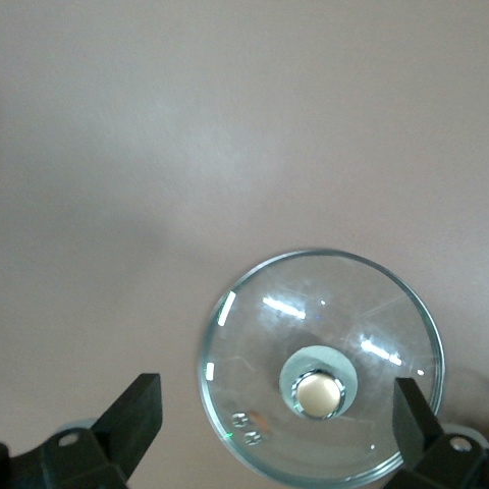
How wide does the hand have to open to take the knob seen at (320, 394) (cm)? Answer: 4.0cm
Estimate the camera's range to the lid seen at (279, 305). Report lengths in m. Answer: 0.396m
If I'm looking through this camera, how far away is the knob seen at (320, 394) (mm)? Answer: 332mm
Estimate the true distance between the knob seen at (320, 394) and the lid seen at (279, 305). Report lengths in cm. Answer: 10.0cm
